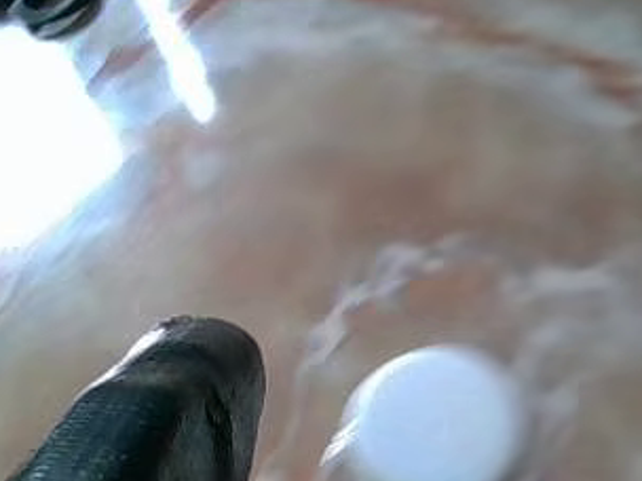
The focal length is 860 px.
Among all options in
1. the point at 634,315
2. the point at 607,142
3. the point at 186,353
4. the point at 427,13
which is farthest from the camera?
the point at 427,13

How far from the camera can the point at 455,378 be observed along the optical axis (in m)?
0.139

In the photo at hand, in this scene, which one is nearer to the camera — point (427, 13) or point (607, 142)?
point (607, 142)

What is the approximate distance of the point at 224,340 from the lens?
0.329 feet

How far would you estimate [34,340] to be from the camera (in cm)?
32.6

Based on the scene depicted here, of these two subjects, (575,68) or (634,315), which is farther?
(575,68)

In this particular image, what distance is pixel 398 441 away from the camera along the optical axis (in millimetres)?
135

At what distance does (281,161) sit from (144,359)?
10.47 inches

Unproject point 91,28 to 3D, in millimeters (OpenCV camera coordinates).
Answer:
(-104, -97, 424)

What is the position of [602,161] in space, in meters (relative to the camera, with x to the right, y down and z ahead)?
(0.111, -0.032, 0.330)

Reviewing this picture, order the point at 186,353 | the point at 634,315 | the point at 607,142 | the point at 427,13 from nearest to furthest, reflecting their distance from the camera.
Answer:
the point at 186,353 < the point at 634,315 < the point at 607,142 < the point at 427,13

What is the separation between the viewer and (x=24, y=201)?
1.205 ft

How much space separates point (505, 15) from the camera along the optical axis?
386 mm

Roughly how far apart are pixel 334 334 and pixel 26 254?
0.424 ft

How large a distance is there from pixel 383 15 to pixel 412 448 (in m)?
0.297

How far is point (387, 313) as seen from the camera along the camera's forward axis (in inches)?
12.04

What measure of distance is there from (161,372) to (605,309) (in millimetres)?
235

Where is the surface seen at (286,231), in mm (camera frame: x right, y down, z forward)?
(-12, -3, 335)

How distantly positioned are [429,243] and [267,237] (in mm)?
62

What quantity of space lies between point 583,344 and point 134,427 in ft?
0.773

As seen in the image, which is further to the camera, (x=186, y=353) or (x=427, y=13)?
(x=427, y=13)

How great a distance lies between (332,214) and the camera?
336mm

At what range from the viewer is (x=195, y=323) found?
0.107m
